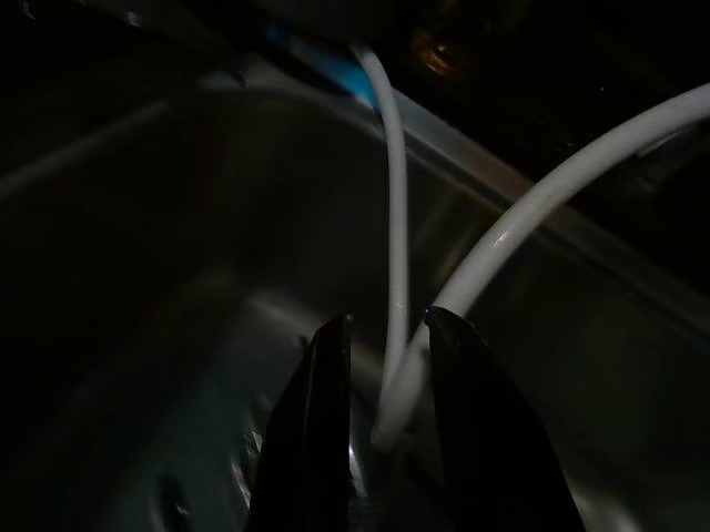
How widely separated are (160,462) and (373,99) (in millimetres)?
244

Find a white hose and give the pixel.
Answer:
(394, 255)

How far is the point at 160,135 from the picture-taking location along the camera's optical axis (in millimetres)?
189

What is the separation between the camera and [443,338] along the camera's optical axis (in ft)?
0.307

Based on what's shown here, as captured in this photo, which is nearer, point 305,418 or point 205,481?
point 305,418

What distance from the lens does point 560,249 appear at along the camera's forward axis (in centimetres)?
24.4

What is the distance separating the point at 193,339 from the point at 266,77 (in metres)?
0.180

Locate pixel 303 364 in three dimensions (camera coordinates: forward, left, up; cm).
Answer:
(8.9, 1.0, -2.1)

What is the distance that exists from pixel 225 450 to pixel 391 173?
20.7 cm

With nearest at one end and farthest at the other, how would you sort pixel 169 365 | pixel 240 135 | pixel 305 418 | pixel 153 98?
pixel 305 418
pixel 153 98
pixel 240 135
pixel 169 365

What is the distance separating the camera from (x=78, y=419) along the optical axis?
250 millimetres

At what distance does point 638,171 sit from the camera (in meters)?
0.268

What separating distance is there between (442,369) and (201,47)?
0.577ft

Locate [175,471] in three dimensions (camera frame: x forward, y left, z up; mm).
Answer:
(269, 107, -127)

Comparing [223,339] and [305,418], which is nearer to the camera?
[305,418]

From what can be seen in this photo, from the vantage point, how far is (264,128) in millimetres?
232

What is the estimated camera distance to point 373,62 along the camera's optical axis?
0.774 ft

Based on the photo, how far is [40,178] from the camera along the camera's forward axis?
0.149 meters
